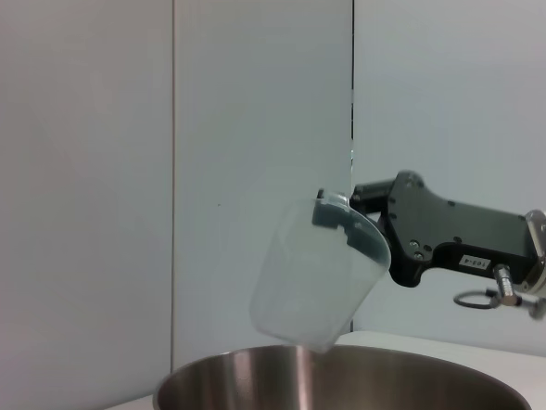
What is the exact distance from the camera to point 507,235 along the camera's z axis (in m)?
0.374

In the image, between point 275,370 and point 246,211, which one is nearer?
point 275,370

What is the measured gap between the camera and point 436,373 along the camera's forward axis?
404mm

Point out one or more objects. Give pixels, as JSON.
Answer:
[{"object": "cup", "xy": [317, 271]}]

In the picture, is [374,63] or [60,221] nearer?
[60,221]

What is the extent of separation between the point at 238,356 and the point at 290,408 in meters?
0.056

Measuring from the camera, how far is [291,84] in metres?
0.833

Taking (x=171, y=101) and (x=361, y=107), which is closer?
(x=171, y=101)

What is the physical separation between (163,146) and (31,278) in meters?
0.207

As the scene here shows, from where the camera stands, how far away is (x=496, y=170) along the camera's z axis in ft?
2.706

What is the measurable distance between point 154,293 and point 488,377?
1.240 ft

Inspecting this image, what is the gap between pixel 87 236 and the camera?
564 mm

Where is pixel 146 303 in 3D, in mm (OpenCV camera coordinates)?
(-139, 109, 622)

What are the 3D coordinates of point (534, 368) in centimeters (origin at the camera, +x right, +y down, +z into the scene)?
(33.7, 21.1, 74.2)

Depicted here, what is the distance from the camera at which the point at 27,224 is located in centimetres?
51.5

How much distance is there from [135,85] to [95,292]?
22.4cm

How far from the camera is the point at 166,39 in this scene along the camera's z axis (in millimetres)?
647

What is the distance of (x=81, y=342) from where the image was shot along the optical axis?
0.559 m
